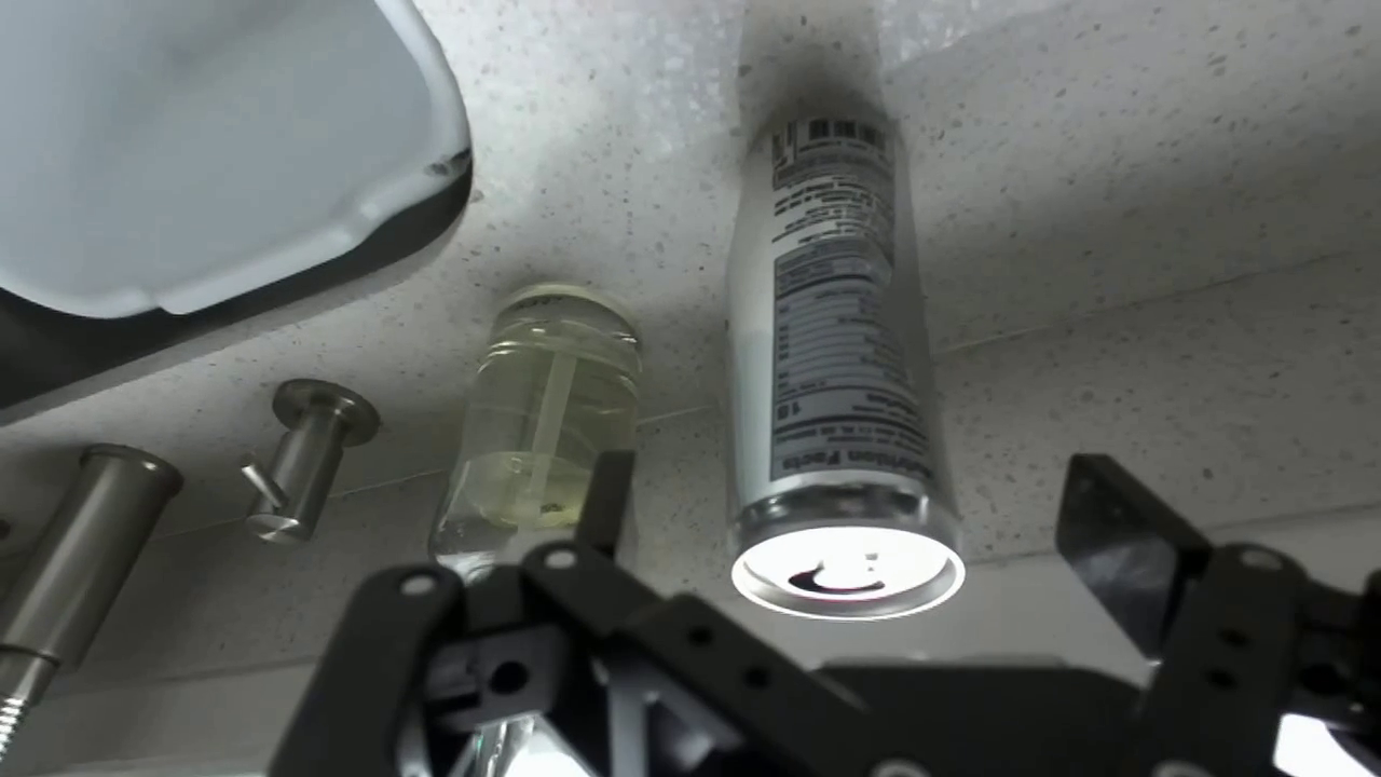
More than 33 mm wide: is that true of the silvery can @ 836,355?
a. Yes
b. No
a
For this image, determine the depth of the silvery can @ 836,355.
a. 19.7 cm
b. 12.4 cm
a
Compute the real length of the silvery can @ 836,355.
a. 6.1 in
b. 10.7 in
a
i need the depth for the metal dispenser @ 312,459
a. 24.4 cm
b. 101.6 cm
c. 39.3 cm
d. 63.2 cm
c
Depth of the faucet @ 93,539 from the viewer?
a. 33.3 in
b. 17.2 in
b
